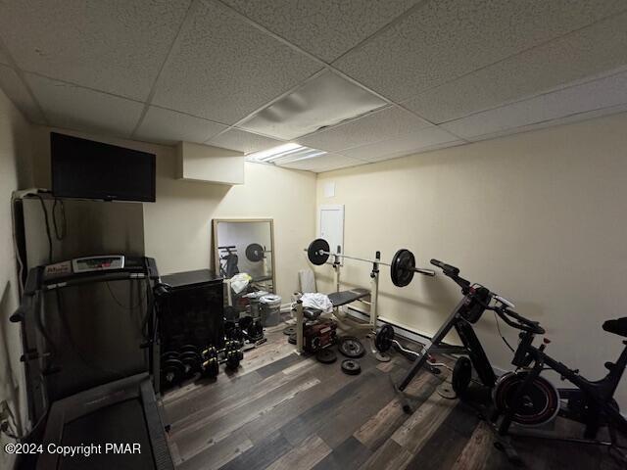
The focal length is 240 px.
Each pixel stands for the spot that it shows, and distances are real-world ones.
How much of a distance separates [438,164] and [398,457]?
270 cm

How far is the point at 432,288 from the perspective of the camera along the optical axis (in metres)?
2.86

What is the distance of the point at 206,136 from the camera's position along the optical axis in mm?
2371

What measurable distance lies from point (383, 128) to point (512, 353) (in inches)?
97.5

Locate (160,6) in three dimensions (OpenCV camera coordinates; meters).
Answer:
(-0.55, -0.83, 0.88)

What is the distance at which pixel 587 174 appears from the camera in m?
1.91

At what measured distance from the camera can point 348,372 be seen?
2420mm

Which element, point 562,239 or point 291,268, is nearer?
point 562,239

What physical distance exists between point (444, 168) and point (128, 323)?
138 inches

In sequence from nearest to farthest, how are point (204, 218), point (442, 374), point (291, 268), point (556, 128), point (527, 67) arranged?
point (527, 67) < point (556, 128) < point (442, 374) < point (204, 218) < point (291, 268)

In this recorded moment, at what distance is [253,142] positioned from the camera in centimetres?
255

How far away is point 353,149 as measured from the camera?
109 inches

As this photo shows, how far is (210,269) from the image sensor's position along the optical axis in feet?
10.1

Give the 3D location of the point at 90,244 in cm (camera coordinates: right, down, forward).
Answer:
(-191, 8, 208)

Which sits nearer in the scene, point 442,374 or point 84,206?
point 84,206

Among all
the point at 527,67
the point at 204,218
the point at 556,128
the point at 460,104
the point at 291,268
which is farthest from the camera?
the point at 291,268

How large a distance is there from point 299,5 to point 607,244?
2656mm

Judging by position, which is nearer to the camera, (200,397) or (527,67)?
(527,67)

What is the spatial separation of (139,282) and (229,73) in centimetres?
187

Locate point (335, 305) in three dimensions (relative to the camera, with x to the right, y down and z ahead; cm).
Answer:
(27, 86, 297)

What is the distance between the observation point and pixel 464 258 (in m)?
2.60

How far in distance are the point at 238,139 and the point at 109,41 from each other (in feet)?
4.67

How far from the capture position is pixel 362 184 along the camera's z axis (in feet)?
11.6
